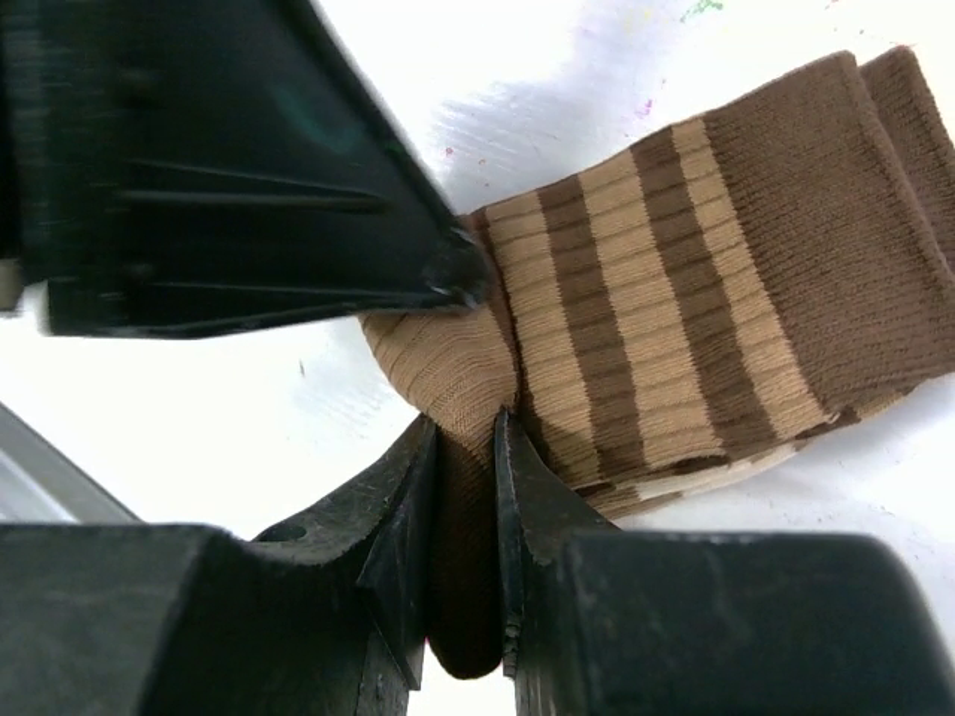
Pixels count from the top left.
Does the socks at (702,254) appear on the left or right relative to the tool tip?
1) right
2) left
1)
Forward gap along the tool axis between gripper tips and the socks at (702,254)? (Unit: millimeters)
20 millimeters
